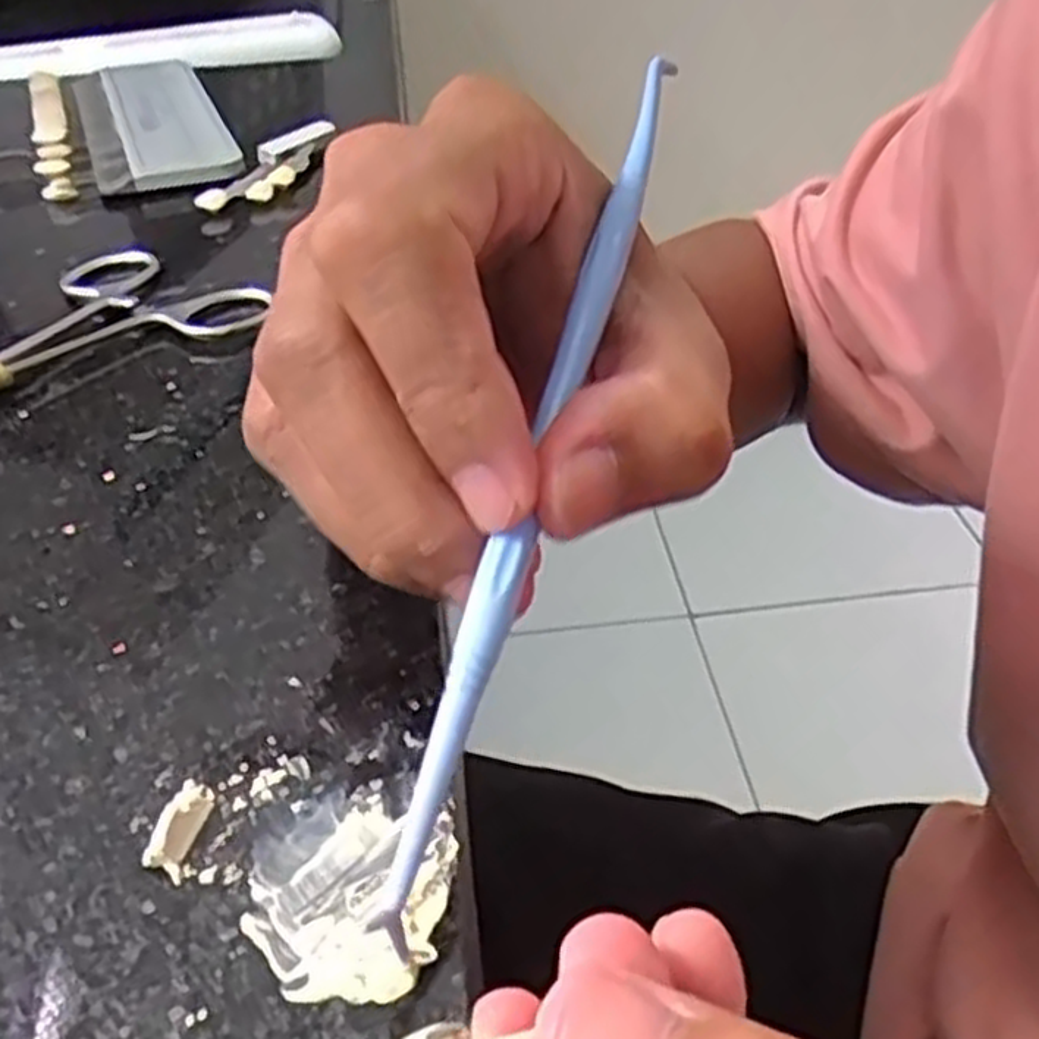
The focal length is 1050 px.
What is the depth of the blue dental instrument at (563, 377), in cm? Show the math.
Edge pixels: (667, 62), (387, 931)
Physical span ≈ 14.2 cm
Span in pixels = √((667 - 387)² + (931 - 62)²) = 913 px
Distance = focal length × physical span / span in pixels = 1050 × 14.2 / 913 = 16.3 cm
